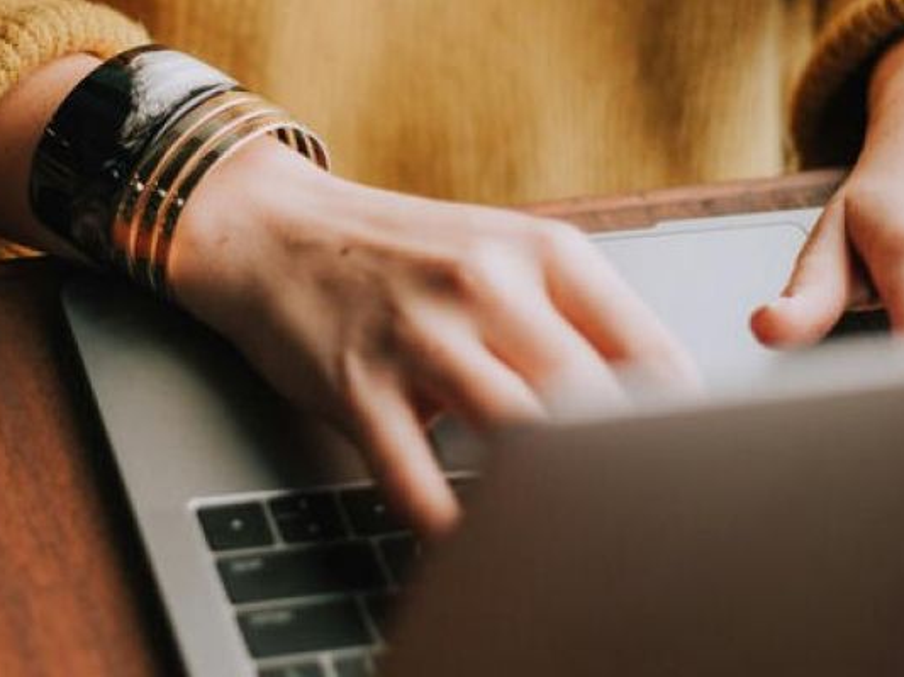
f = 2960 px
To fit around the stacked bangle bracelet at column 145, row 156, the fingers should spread 0.061 m.
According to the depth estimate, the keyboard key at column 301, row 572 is 0.671 m from the camera.
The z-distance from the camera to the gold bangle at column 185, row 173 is 0.751 m.
